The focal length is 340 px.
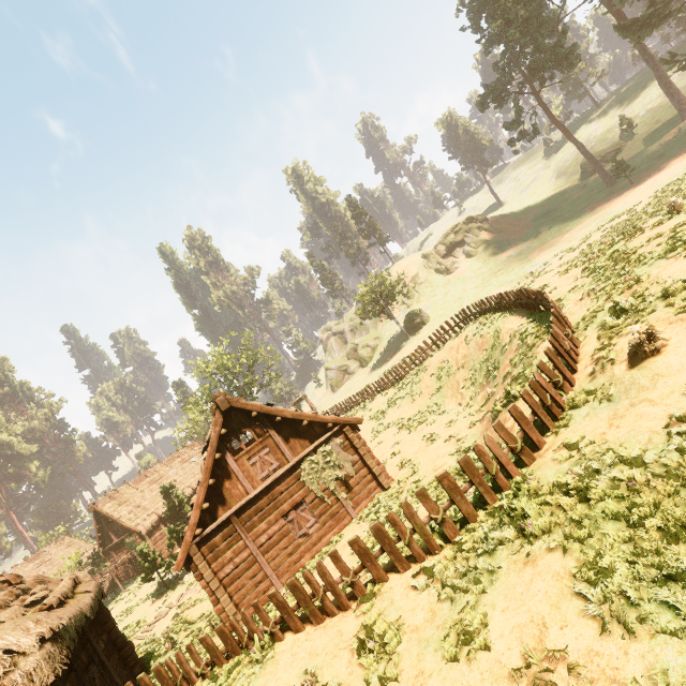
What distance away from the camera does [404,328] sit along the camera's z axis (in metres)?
48.1

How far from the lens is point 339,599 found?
7.92 m

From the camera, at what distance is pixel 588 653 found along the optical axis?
13.6ft

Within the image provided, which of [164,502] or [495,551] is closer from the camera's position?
[495,551]

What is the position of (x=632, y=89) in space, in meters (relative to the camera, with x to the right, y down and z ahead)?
(51.80, -45.29, 61.28)

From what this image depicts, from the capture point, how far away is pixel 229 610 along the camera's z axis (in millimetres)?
12836

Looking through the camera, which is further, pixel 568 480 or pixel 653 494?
pixel 568 480

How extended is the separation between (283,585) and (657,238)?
19.4 meters

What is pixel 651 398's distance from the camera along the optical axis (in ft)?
23.0

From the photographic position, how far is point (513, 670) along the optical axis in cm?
441

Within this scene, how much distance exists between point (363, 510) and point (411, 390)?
41.2 feet

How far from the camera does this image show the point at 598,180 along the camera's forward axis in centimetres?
4606

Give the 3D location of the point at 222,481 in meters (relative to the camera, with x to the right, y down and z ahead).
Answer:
(-5.09, 5.86, 14.48)

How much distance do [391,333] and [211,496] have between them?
4377 centimetres

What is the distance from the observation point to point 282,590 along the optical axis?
44.5 feet

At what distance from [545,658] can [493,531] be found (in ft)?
8.20

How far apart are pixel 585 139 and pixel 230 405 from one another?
79.5m

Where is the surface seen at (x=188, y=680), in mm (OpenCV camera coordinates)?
(-4078, 8876, 9031)

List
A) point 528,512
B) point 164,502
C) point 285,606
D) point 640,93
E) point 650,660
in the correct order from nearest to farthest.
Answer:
1. point 650,660
2. point 528,512
3. point 285,606
4. point 164,502
5. point 640,93

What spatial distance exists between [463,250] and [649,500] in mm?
55799

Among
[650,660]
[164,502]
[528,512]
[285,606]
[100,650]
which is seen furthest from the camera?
[164,502]

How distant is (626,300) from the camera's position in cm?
1037

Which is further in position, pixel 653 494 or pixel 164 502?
pixel 164 502
